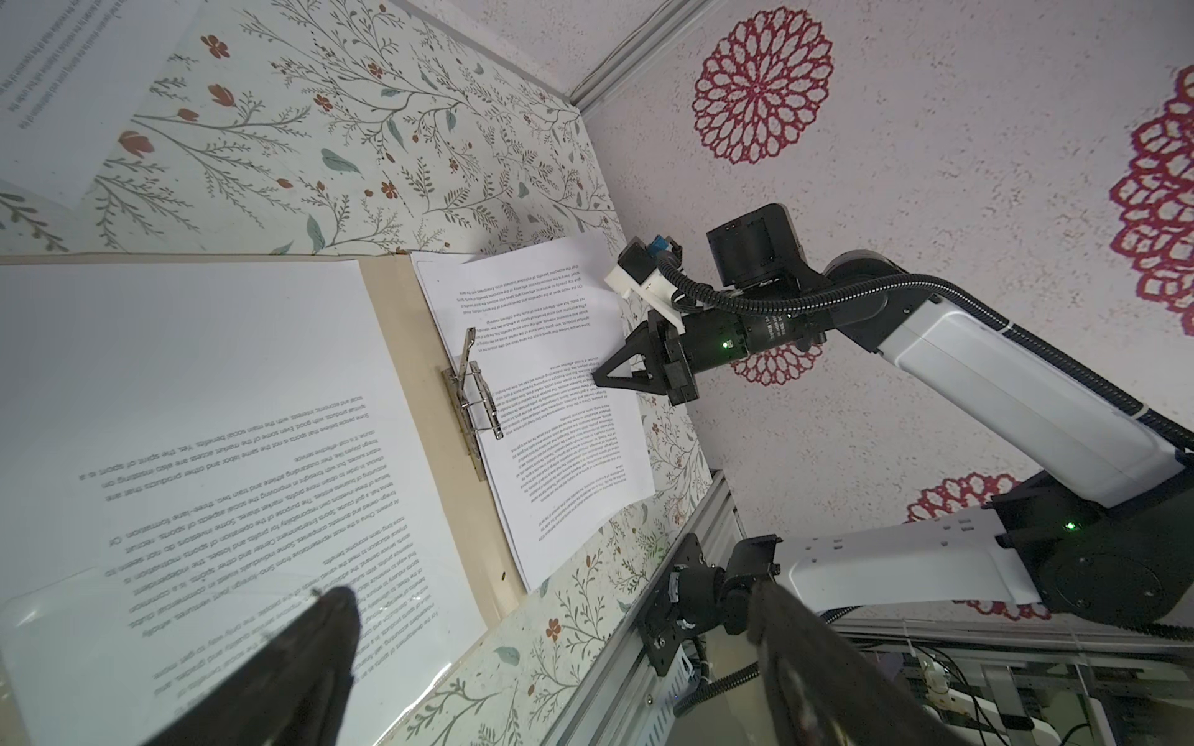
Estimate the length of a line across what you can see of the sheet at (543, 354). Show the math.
Physical size ≈ 31.7 cm
Endpoints: (509, 253), (601, 524)
Size in pixels = √((601 - 509)² + (524 - 253)²) = 286 px
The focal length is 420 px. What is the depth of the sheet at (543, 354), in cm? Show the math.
Depth = focal length × physical size / size in pixels = 420 × 31.7 / 286 = 46.6 cm
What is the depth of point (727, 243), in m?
0.377
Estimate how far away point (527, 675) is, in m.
0.355
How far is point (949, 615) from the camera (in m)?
0.658
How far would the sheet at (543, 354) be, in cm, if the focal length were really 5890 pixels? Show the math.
Depth = focal length × physical size / size in pixels = 5890 × 31.7 / 286 = 652.8 cm
